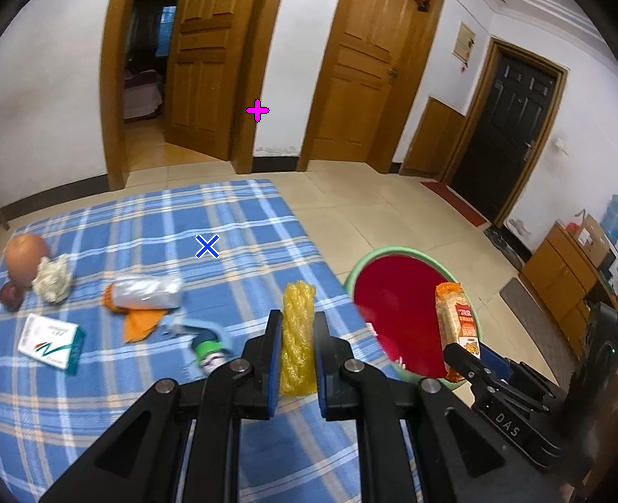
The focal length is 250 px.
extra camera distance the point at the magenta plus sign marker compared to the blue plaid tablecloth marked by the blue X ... 1.032 m.
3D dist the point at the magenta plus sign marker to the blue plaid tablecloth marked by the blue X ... 1.358 m.
